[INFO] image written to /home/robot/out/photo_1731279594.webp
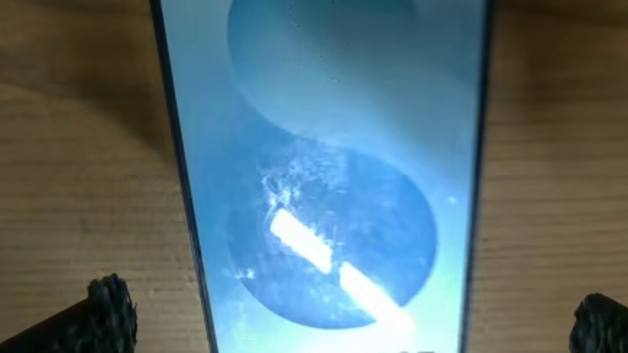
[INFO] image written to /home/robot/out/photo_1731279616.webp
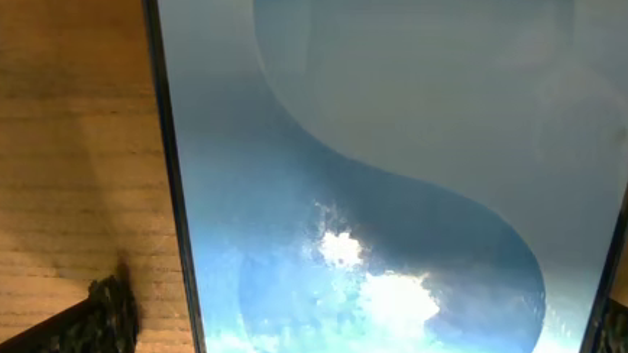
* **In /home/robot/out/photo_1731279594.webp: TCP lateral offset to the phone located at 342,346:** Left: 0.2 centimetres.
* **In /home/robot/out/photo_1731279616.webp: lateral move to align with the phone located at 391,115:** Right: 0.7 centimetres.
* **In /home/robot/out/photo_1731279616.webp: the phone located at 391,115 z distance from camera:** 7.3 centimetres.
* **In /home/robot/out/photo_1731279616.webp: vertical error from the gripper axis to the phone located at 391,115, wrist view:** Up: 4.6 centimetres.
